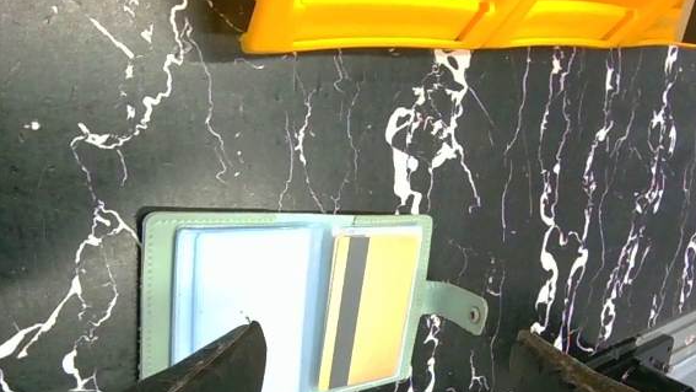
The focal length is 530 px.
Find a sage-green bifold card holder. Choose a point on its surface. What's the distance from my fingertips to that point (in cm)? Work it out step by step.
Where the fingertips would meet: pixel (383, 336), depth ≈ 14.9 cm
Sage-green bifold card holder: pixel (319, 274), depth ≈ 26.5 cm
Forward = object depth − fingertip depth = 26.5 − 14.9 = 11.6 cm
Right of the fingertips ≈ -3.4 cm
Down from the fingertips ≈ -1.7 cm
Straight-line distance = √(forward² + right² + down²) = √(11.6² + (-3.4)² + (-1.7)²) = 12.2 cm
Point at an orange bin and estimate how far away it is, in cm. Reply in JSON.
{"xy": [323, 10], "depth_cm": 19.0}
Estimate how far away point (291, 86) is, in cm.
23.6
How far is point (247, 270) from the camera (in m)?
0.239
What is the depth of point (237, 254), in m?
0.235
